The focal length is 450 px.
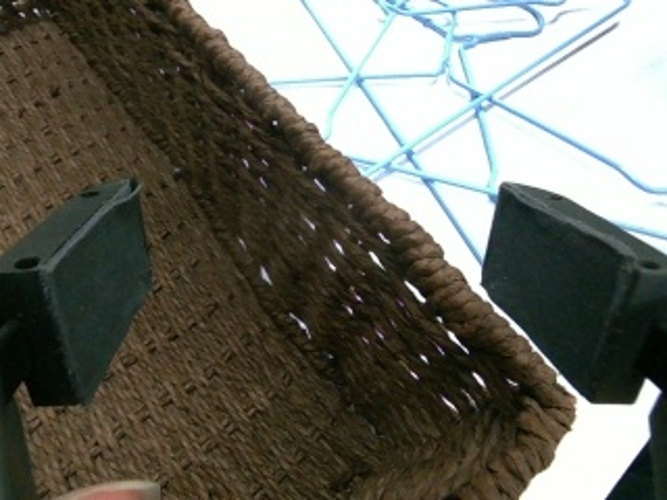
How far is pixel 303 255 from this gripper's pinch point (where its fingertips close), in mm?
65

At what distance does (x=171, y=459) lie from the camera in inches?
7.14

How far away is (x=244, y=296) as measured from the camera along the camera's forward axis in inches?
8.83

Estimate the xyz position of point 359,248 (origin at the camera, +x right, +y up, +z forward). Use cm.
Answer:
(0.7, 0.0, 13.7)

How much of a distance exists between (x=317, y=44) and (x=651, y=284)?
12.52 inches

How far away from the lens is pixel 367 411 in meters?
0.201

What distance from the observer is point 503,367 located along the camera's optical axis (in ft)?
0.364

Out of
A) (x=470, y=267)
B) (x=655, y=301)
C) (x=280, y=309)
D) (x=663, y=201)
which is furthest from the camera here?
(x=663, y=201)

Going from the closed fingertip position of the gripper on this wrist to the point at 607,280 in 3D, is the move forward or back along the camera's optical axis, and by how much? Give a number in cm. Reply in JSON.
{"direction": "back", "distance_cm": 2.9}

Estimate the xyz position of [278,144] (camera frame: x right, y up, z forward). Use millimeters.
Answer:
(-18, 33, 143)

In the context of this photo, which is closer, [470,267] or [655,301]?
[655,301]

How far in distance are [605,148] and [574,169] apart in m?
0.039

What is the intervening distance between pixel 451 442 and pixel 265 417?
0.298 feet

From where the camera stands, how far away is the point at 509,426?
10.8 centimetres

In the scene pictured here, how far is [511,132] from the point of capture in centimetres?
33.0

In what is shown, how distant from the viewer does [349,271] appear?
0.150m

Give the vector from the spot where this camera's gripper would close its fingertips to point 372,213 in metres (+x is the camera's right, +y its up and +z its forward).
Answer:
(0.015, 0.005, 0.015)

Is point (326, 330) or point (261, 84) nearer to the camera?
point (261, 84)

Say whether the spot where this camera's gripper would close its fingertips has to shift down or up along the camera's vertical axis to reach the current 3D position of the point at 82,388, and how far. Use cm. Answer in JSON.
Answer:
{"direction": "down", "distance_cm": 2.8}

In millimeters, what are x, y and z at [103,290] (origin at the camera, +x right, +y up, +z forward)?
(-42, -7, 79)

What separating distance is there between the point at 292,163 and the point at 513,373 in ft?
0.278

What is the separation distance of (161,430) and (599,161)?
1.071 ft

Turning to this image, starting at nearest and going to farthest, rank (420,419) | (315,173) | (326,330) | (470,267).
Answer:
(315,173) → (420,419) → (326,330) → (470,267)

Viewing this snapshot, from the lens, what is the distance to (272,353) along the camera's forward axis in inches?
8.39

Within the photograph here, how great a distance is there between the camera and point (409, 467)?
0.149m

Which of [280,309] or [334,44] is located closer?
[280,309]

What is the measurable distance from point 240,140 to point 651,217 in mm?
283
